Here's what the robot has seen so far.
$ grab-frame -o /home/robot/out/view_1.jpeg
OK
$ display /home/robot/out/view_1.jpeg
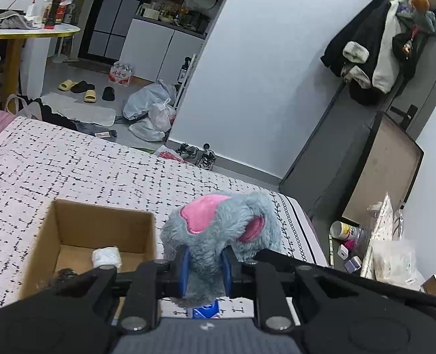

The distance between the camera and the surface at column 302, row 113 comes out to 155.3 cm.
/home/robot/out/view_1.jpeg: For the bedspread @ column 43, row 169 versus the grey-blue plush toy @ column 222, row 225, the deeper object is the bedspread.
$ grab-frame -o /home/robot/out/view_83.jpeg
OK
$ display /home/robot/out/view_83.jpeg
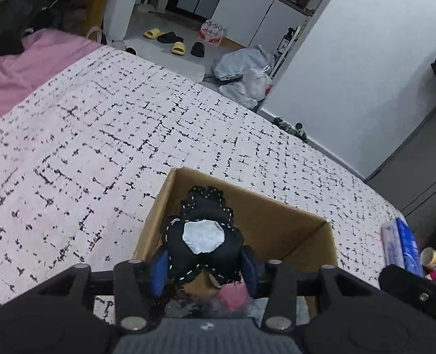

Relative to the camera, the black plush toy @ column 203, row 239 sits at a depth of 14.0 cm.
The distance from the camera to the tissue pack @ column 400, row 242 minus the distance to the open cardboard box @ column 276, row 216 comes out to 20.6 cm.
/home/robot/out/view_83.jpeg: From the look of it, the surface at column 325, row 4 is 97.3 cm from the camera.
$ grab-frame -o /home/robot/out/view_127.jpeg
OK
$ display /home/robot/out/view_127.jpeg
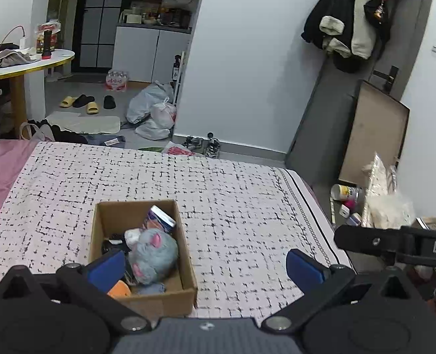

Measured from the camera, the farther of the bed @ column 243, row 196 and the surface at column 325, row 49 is the surface at column 325, row 49.
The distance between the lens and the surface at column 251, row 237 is 57.1 cm.
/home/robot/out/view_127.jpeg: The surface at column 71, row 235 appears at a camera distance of 43.7 cm.
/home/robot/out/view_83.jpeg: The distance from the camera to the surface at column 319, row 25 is 103.4 cm.
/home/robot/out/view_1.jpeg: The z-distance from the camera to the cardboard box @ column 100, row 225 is 32.1 cm.
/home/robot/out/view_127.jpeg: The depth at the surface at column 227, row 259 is 50.2 cm.
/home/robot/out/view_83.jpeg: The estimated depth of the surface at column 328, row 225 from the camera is 20.7 cm.
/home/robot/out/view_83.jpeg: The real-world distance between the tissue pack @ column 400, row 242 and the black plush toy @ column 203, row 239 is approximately 50.8 cm.
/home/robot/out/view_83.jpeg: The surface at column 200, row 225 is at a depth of 14.7 cm.
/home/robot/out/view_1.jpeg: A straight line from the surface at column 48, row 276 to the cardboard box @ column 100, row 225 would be 10.7 cm long.
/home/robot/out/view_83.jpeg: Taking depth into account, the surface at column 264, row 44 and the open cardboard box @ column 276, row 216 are 245.0 cm apart.
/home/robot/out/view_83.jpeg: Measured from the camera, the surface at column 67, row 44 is 43.5 cm away.
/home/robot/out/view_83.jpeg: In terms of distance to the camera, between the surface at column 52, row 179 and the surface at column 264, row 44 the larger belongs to the surface at column 264, row 44.
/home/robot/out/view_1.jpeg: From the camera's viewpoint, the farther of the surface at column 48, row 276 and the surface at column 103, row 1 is the surface at column 103, row 1.
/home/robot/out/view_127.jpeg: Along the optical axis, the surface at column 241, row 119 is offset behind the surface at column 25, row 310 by 166.7 cm.
